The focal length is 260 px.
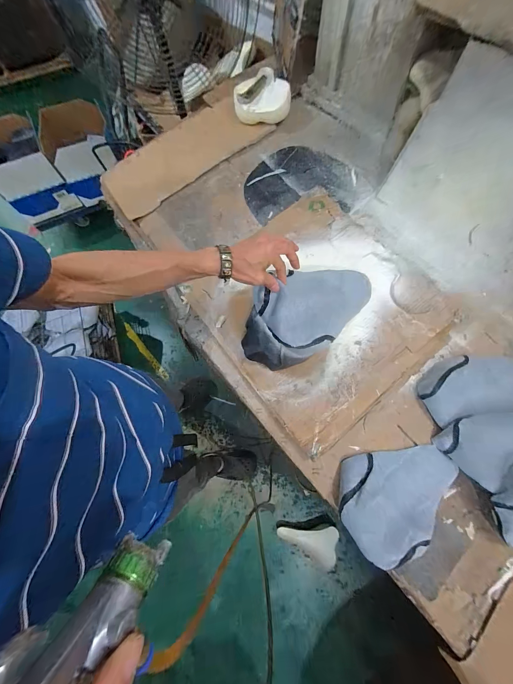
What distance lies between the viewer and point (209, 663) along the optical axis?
3.506 ft

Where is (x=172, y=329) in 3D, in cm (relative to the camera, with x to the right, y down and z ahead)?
(-48.5, -7.5, 150.4)

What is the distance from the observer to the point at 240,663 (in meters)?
1.05

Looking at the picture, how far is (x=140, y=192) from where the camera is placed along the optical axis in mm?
950

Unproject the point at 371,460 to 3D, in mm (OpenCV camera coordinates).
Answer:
(262, 266, 577)

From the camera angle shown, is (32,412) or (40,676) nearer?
(40,676)

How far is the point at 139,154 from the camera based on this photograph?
0.93m

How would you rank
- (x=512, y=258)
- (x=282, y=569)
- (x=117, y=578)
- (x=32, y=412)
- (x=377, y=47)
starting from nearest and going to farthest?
(x=117, y=578) < (x=32, y=412) < (x=512, y=258) < (x=377, y=47) < (x=282, y=569)

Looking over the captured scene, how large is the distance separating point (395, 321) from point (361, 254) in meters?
0.21

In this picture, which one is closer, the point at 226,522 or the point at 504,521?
the point at 504,521

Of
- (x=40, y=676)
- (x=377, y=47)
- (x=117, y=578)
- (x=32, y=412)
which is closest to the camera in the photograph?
(x=40, y=676)

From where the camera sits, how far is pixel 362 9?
66.5 cm

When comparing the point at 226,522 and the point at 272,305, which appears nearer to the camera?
the point at 272,305

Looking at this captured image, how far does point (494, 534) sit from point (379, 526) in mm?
281

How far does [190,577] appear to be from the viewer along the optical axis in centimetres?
113.5

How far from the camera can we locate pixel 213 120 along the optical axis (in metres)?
0.89

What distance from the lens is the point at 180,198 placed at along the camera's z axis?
0.86 meters

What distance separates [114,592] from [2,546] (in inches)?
8.37

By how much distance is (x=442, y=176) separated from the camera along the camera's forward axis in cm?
66.8

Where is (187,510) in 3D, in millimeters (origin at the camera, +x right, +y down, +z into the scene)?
(-341, 841, 1306)

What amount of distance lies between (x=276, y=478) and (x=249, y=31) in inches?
88.34

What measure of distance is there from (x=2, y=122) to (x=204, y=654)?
3103 mm

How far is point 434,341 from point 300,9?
104.4cm
